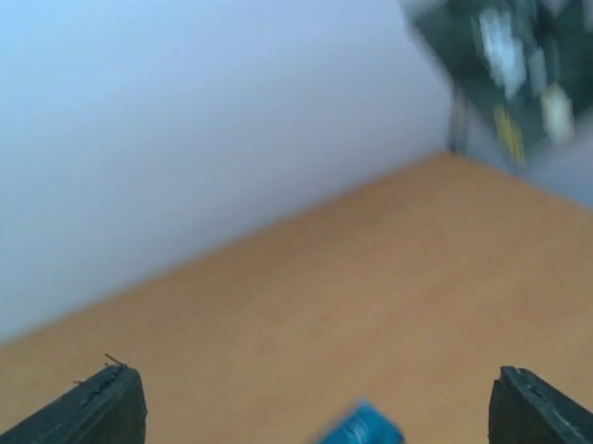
Which is closer to where the photo was taken from, the spot at pixel (582, 279) or the spot at pixel (525, 110)?
The spot at pixel (525, 110).
Say which is nearer to the lens: the spot at pixel (115, 2) or the spot at pixel (119, 322).
The spot at pixel (115, 2).
Which sits closer to the camera, the spot at pixel (286, 184) or the spot at pixel (23, 255), in this frame?
The spot at pixel (23, 255).
What distance is there between the spot at pixel (23, 255) and the spot at pixel (119, 322)? Measure in mm.
Roughly 132 mm.
How far does the spot at pixel (589, 180) lie from the point of view of this shot? Measure in mm.
Roughly 809 mm.
